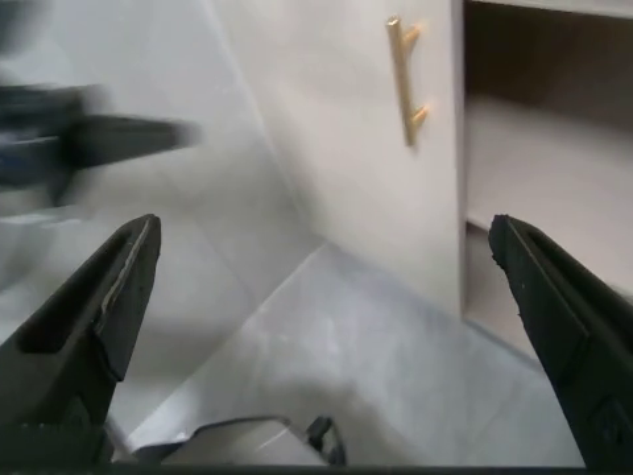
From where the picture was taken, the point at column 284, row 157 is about 35.6 inches away.
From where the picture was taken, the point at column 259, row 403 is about 38.1 inches away.
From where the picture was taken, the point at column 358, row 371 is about 37.3 inches away.
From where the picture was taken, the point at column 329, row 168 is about 31.2 inches away.
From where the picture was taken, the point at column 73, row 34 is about 23.0 inches away.
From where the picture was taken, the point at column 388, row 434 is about 33.8 inches away.
